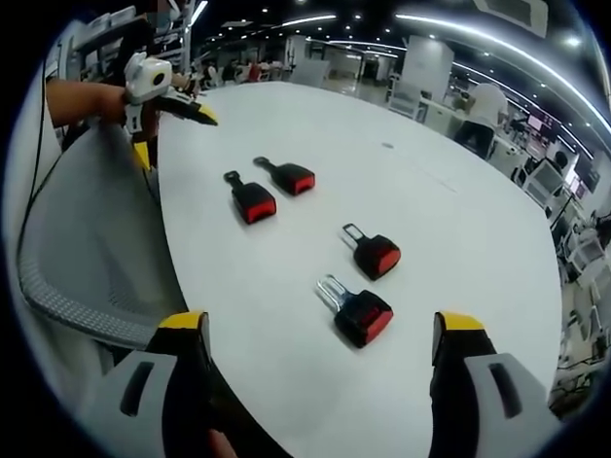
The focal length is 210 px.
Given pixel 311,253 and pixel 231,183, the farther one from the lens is pixel 231,183.
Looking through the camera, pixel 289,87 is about 132.2 cm away.
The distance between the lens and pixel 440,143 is 87.5 cm.
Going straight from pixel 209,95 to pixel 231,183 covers 130.9 cm.
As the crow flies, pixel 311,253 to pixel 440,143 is 105.4 cm.
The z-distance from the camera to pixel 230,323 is 20.3 cm.
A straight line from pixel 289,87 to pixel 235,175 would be 135.5 cm long.
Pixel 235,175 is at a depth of 39.7 cm.
